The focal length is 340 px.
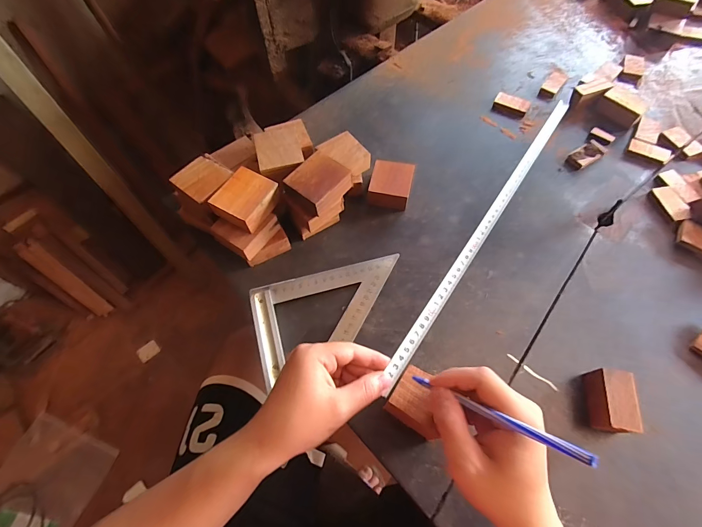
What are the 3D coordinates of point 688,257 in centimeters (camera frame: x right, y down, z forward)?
(44.1, -0.8, 44.4)

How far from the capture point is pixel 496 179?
1.608 feet

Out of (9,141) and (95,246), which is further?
(95,246)

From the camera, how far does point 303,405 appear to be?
0.905ft

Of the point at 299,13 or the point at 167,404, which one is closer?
the point at 299,13

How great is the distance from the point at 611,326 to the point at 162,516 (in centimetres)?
48.9

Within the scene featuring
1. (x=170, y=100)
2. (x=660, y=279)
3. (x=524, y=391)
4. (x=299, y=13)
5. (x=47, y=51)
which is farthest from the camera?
(x=170, y=100)

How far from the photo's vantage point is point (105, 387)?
116.1 cm

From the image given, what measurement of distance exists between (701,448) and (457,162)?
421mm

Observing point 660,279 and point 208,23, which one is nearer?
point 660,279

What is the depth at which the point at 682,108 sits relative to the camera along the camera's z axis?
1.846 ft

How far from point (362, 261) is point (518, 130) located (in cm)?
34.3

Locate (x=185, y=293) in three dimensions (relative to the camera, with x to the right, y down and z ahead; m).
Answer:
(-0.638, 0.114, 1.309)

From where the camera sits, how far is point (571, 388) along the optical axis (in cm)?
36.9

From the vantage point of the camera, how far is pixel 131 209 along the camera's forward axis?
1.03 metres

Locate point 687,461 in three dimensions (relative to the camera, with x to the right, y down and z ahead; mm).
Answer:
(331, 194, 335)

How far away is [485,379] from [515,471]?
61 mm

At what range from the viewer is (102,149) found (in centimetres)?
110.5

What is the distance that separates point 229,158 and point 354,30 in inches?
18.55

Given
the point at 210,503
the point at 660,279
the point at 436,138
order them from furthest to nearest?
the point at 436,138, the point at 660,279, the point at 210,503

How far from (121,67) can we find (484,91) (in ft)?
3.49

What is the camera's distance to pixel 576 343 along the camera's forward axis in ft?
1.28

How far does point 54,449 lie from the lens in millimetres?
1078
